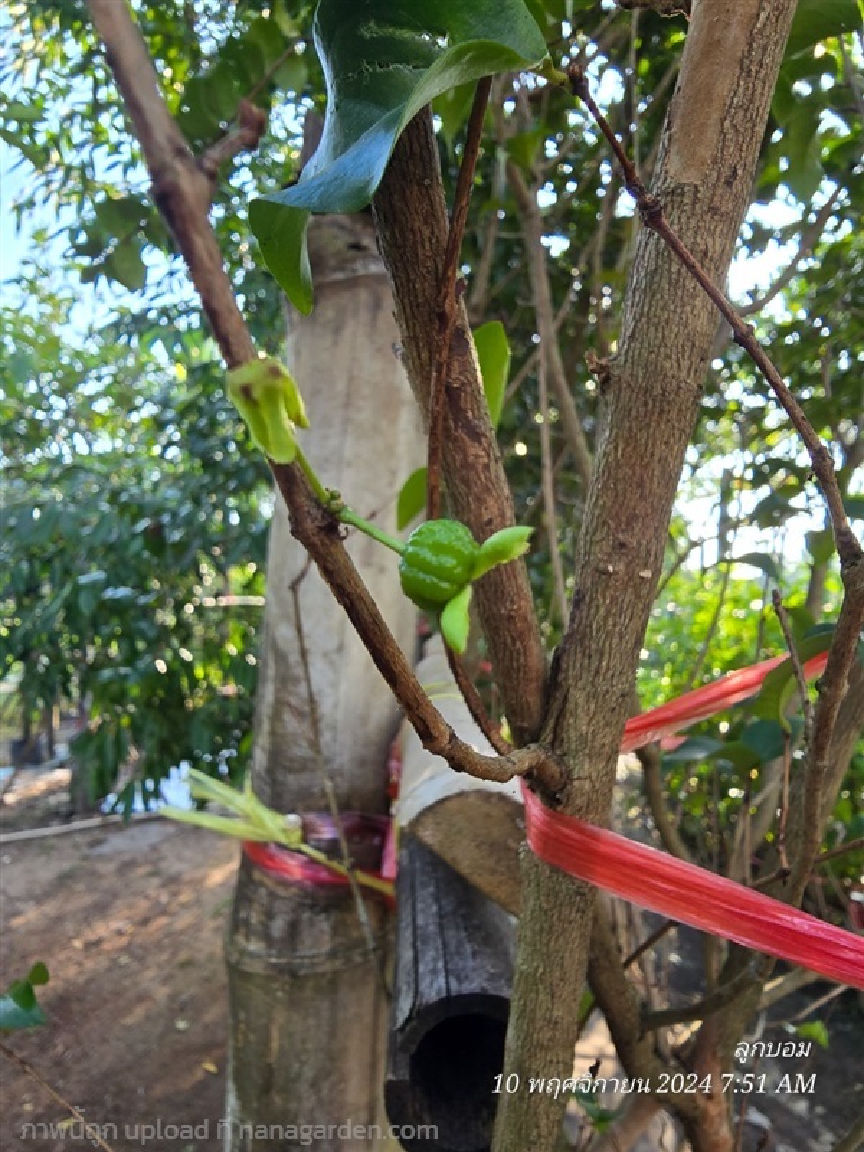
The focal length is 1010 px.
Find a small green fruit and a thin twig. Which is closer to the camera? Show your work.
Small green fruit: pixel (437, 562), depth ≈ 31.9 cm
Thin twig: pixel (452, 301), depth ≈ 36.9 cm
Comparison: 31.9 < 36.9
Closer: small green fruit
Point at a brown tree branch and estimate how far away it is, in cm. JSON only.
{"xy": [462, 418], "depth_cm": 41.0}
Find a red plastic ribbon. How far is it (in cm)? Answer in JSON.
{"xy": [706, 702], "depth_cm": 59.6}
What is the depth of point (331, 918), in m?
0.744
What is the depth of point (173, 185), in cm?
27.5
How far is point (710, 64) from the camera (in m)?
0.403
